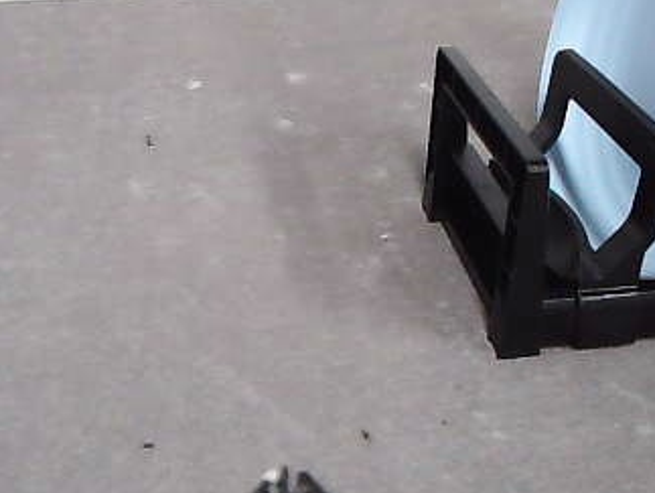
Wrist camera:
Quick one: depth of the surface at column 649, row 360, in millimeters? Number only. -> 337
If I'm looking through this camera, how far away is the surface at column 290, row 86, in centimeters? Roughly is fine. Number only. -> 56
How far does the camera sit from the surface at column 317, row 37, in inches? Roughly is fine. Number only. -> 25
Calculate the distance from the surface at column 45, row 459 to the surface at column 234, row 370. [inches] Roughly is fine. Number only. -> 3
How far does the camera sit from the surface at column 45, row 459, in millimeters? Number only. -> 289
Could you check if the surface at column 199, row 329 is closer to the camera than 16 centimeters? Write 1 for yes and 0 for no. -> 0
